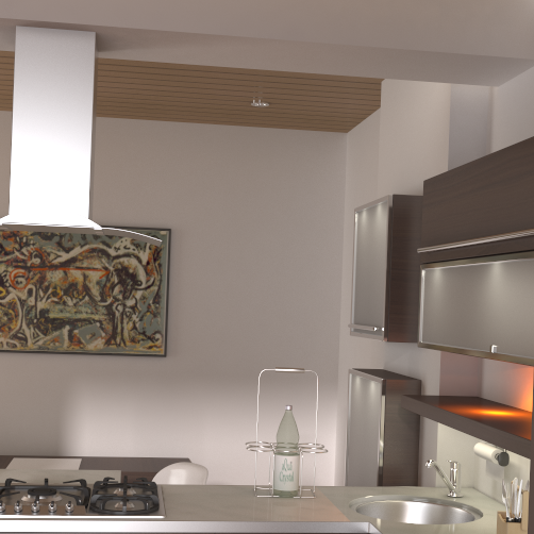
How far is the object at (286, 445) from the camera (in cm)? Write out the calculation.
Endpoints: (289, 405), (286, 497)
Actual span: about 32.6 cm
Apparent span = sqrt((289 - 286)^2 + (497 - 405)^2) = 92 px
Focal length: about 940 px
Depth = focal length * actual span / apparent span = 940 * 32.6 / 92 = 333.1 cm
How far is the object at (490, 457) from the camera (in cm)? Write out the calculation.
Endpoints: (481, 441), (502, 468)
Actual span: about 12.0 cm
Apparent span = sqrt((502 - 481)^2 + (468 - 441)^2) = 34 px
Depth = focal length * actual span / apparent span = 940 * 12.0 / 34 = 331.8 cm
